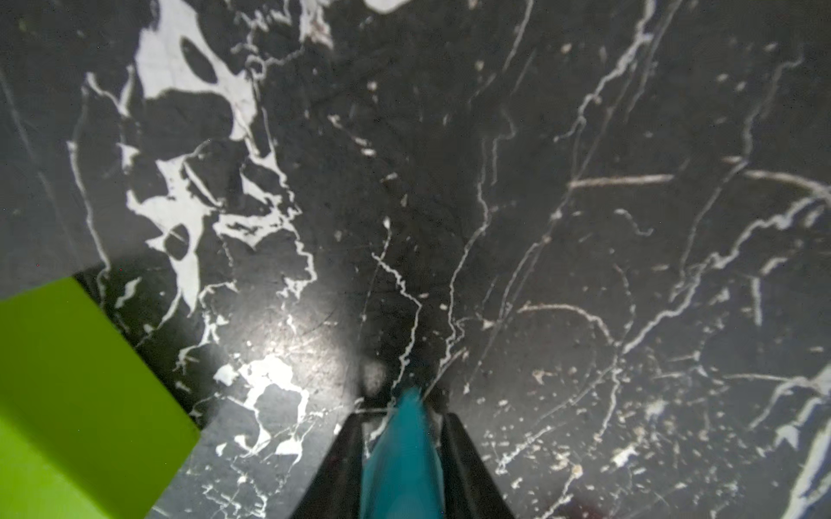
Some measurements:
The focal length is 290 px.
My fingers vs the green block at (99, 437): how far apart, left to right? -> 78 millimeters to the left
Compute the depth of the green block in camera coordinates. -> approximately 73 millimeters
